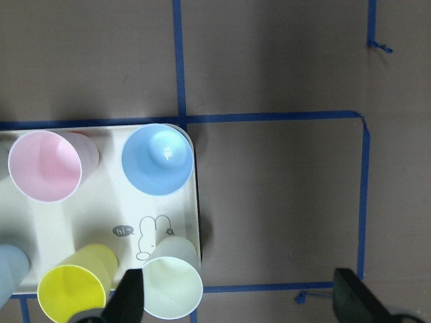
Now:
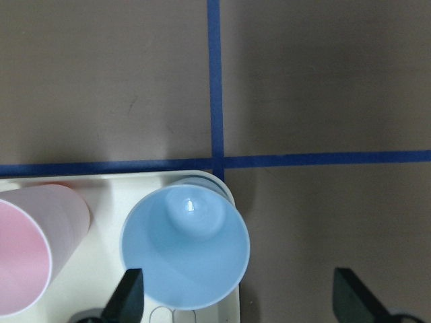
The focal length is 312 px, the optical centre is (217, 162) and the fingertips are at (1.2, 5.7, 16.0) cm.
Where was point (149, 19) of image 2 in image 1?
[135, 22]
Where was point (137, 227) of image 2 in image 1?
[130, 154]
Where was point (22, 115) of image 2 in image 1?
[52, 87]
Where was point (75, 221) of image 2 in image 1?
[91, 154]
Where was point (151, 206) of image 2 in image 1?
[138, 143]
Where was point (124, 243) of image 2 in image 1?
[122, 162]
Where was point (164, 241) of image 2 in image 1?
[147, 168]
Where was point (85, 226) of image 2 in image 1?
[96, 161]
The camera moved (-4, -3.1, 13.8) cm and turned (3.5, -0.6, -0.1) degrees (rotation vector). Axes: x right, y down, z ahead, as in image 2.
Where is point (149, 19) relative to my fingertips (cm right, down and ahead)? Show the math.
Same point in image 1: (135, 22)
Lens distortion: small
Without the rotation = (135, 22) rotated by (-3.5, 0.6, 0.1) degrees = (141, 45)
Disparity in y = 45 - 19 = 26 px
Pixels from centre = 45 - 162 = -117 px
Depth = (focal length · move down - pixels from centre · move ahead) / disparity = (312 · (-3.1) - (-117) · 13.8) / 26 = (-967.2 - (-1614.6)) / 26 = 647.4 / 26 = 24.9 cm
Right of the camera = (x - centre x) · depth / focal length = (149 - 217) · 24.9 / 312 = -5.4 cm
Down from the camera = (y - centre y) · depth / focal length = (19 - 162) · 24.9 / 312 = -11.4 cm
From the fingertips = (right, down, depth) - fingertips = (-5.4, -11.4, 24.9) - (1.2, 5.7, 16.0) = (-6.6, -17.1, 8.9) cm
Between the fingers? no
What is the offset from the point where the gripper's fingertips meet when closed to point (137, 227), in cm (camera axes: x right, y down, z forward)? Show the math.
Same point in image 1: (130, 154)
Lens distortion: small
Without the rotation = (130, 154) rotated by (-3.5, 0.6, 0.1) degrees = (133, 173)
Disparity in y = 173 - 227 = -54 px
Pixels from centre = 173 - 162 = 11 px
Depth = (focal length · move down - pixels from centre · move ahead) / disparity = (312 · (-3.1) - 11 · 13.8) / (-54) = (-967.2 - 151.8) / (-54) = -1119 / (-54) = 20.7 cm
Right of the camera = (x - centre x) · depth / focal length = (137 - 217) · 20.7 / 312 = -5.3 cm
Down from the camera = (y - centre y) · depth / focal length = (227 - 162) · 20.7 / 312 = 4.3 cm
From the fingertips = (right, down, depth) - fingertips = (-5.3, 4.3, 20.7) - (1.2, 5.7, 16.0) = (-6.5, -1.4, 4.7) cm
Between the fingers? no
